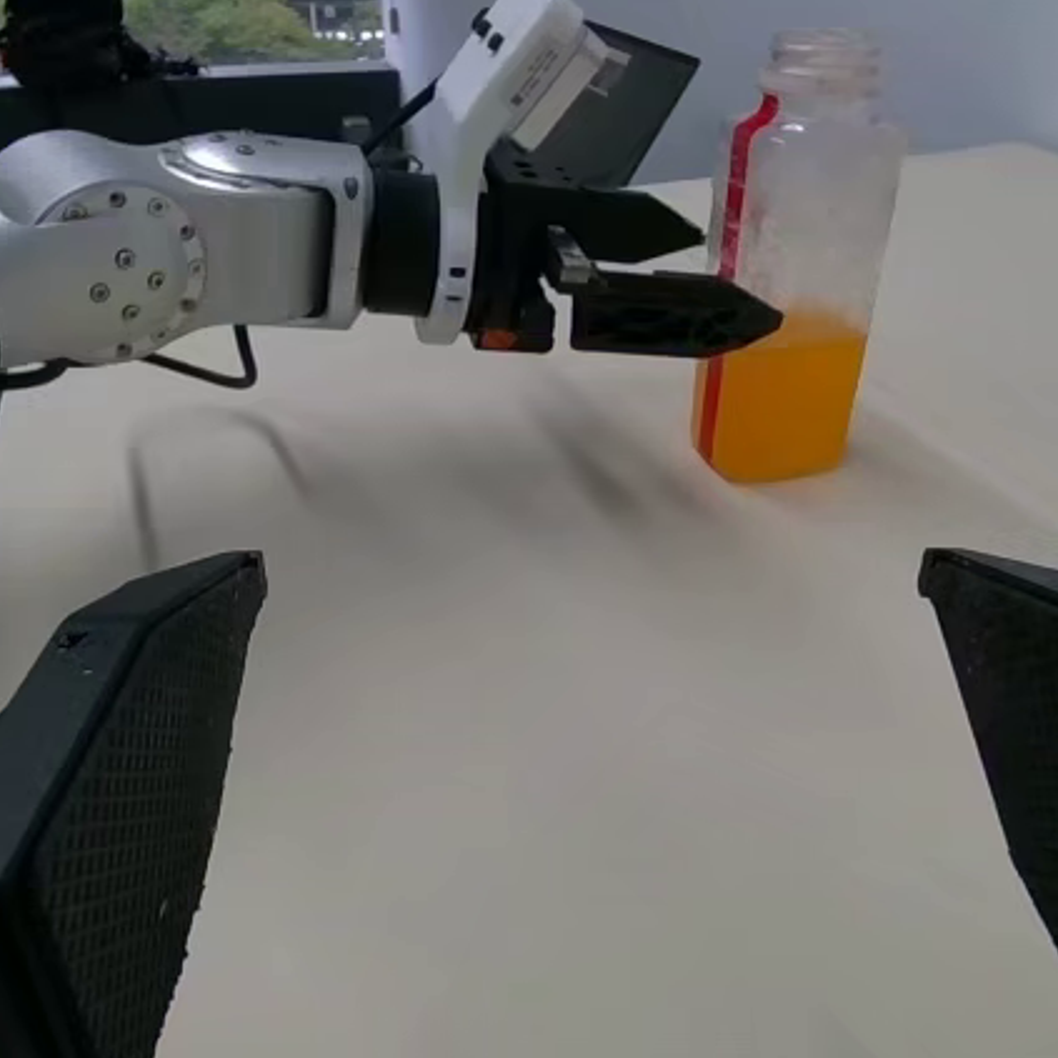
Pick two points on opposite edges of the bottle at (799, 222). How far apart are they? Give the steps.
Physical size ≈ 16.1 cm
Edges: (750, 481), (836, 32)
Apparent size = √((836 − 750)² + (481 − 32)²) = 457 px
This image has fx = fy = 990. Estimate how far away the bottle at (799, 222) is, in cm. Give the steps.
Distance from the camera = focal length × physical size ÷ apparent size = 990 × 16.1 ÷ 457 = 34.9 cm
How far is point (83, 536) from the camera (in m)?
0.357
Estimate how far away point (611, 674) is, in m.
0.295
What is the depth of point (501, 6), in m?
0.316
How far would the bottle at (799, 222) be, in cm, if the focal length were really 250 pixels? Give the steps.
Distance from the camera = focal length × physical size ÷ apparent size = 250 × 16.1 ÷ 457 = 8.8 cm
